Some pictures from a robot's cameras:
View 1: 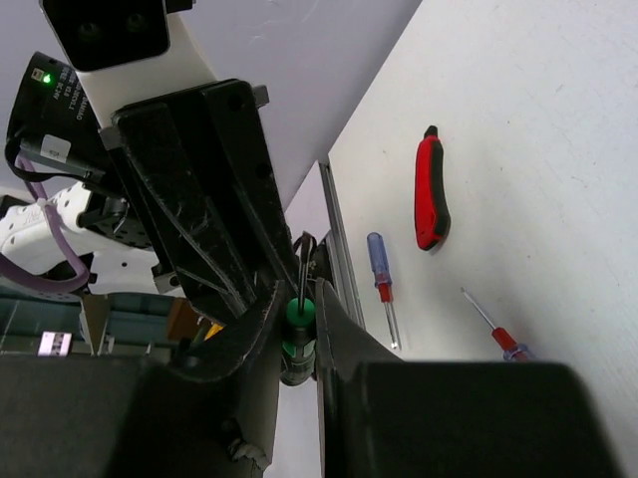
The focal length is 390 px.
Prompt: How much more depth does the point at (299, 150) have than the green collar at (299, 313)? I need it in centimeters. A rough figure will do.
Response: 66 centimetres farther.

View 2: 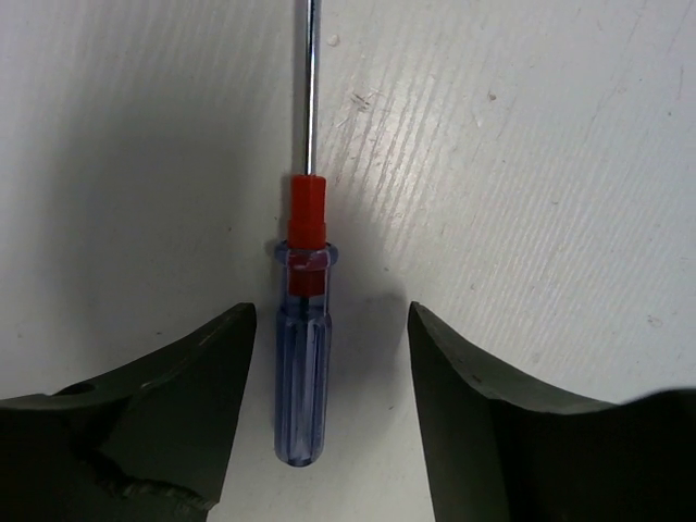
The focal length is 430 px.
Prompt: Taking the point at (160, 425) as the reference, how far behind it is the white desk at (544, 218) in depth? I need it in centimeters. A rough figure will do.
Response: The white desk at (544, 218) is farther by 8 centimetres.

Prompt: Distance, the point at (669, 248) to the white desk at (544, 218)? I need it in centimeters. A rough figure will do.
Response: Approximately 6 centimetres.

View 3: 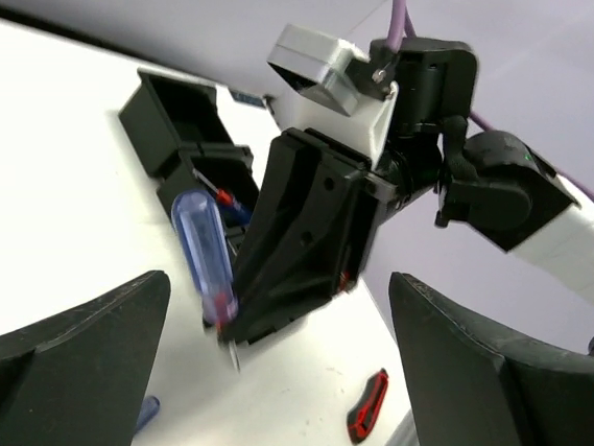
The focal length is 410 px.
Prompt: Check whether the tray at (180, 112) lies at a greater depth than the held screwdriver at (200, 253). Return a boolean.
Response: True

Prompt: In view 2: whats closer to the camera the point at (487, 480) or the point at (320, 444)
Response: The point at (487, 480).

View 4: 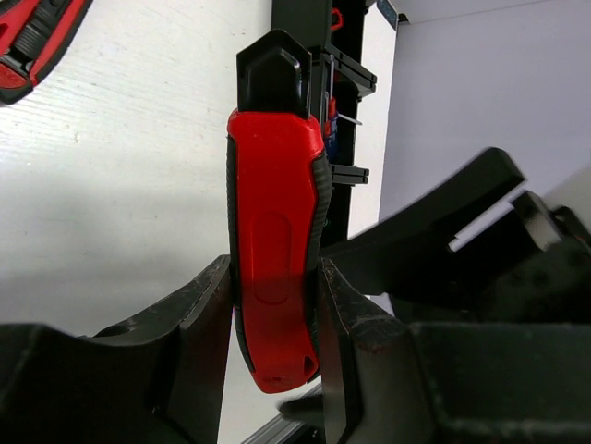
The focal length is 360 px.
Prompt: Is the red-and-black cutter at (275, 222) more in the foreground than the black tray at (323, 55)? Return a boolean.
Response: True

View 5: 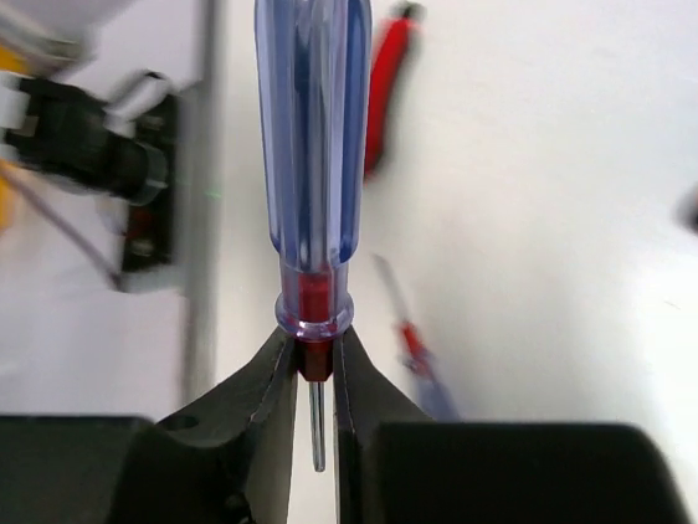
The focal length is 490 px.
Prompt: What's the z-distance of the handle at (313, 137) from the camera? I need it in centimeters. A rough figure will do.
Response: I'd estimate 9 centimetres.

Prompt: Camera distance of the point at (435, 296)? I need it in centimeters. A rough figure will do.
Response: It's 33 centimetres away.

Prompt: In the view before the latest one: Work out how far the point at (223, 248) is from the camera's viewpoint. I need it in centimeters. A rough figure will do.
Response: Its depth is about 39 centimetres.

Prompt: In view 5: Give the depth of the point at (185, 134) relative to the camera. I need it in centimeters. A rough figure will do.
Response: Somewhere near 51 centimetres.

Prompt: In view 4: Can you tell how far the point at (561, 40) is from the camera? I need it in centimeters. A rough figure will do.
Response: Depth: 63 centimetres.

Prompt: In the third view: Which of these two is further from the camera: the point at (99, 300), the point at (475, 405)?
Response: The point at (99, 300) lies farther out.

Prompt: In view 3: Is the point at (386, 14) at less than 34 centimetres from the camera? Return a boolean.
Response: False

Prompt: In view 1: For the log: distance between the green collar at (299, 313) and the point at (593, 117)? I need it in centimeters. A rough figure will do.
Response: Estimated: 31 centimetres.

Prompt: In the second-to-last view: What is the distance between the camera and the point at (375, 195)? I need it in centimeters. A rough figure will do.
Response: Estimated at 73 centimetres.

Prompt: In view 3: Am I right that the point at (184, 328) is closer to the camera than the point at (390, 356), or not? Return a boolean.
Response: True

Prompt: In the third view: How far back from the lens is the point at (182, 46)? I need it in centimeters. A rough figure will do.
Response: Looks like 71 centimetres.

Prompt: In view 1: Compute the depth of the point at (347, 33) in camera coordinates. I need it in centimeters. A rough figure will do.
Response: Approximately 62 centimetres.

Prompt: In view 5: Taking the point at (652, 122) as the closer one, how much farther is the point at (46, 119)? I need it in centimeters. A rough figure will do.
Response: About 11 centimetres.

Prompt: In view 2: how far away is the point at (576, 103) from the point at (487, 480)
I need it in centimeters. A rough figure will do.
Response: That's roughly 13 centimetres.

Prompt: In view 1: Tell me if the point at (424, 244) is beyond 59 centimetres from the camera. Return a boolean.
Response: False

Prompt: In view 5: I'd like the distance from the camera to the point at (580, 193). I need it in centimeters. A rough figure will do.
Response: That's 30 centimetres.

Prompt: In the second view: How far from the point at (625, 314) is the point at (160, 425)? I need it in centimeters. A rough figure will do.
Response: Approximately 18 centimetres.

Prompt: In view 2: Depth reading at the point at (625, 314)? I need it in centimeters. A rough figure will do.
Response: It's 17 centimetres away.

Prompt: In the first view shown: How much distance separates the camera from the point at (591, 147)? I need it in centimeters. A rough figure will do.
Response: Roughly 30 centimetres.

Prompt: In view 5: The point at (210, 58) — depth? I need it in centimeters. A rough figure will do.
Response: Its depth is about 52 centimetres.

